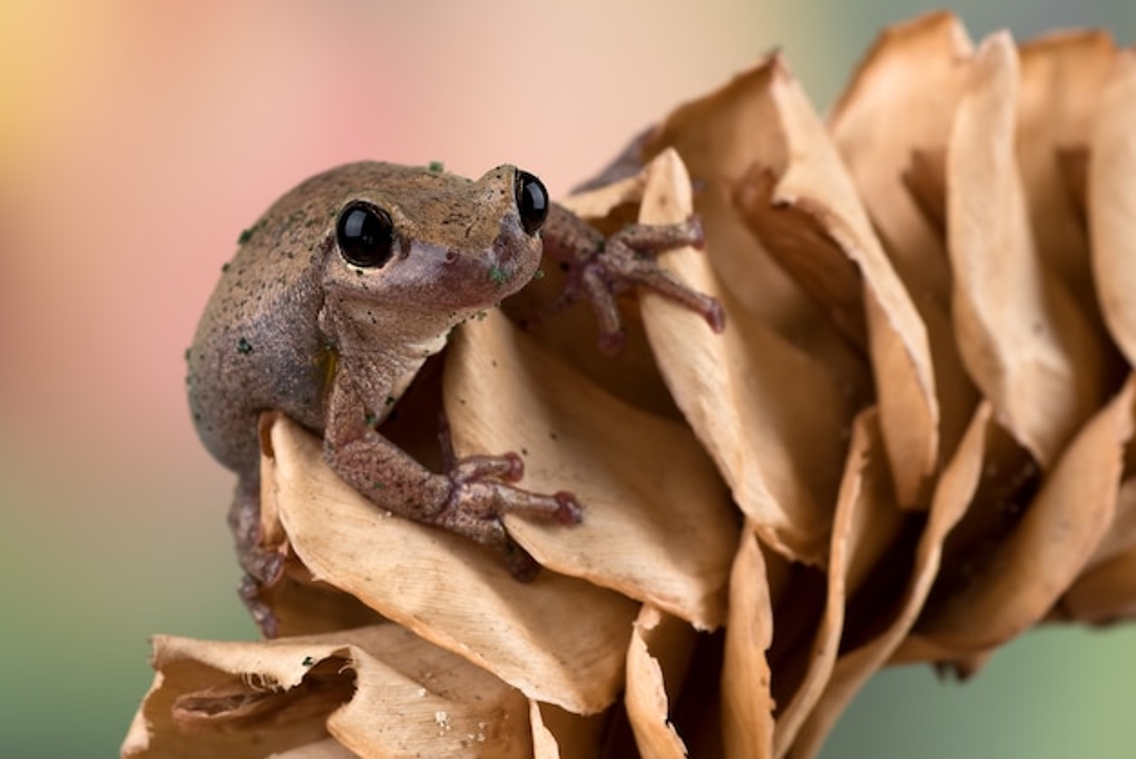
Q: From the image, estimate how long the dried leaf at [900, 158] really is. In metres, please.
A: 0.03 m
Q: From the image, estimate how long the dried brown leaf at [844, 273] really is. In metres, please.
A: 0.03 m
